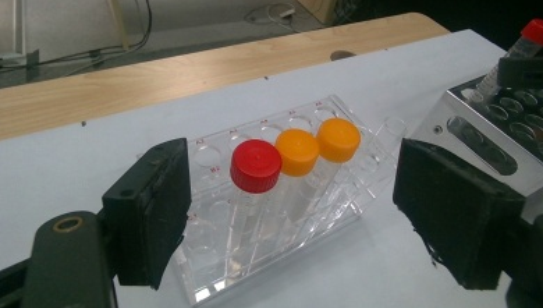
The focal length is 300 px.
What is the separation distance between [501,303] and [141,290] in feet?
0.869

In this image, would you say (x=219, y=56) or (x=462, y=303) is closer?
(x=462, y=303)

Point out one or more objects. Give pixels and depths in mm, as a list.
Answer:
- red-capped tube (255, 166): 120 mm

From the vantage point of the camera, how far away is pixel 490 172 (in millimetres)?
260

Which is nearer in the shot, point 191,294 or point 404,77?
point 191,294

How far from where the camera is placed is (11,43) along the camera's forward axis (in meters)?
1.375

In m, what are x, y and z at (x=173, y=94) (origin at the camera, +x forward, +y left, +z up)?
(0.353, 0.116, 0.071)

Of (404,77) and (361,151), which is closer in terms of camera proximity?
(361,151)

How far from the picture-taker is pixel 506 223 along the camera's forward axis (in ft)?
0.219

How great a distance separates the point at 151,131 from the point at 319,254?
0.620 feet

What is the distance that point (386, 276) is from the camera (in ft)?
0.764

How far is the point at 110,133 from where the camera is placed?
278 millimetres

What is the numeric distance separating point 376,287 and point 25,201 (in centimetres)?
27.5

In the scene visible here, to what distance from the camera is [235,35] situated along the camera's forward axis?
1706 millimetres

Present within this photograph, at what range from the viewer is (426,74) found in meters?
0.415

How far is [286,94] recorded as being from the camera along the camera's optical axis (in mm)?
348

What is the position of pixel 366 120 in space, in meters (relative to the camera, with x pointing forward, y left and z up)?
(0.341, -0.106, 0.037)

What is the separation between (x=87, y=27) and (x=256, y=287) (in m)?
1.834
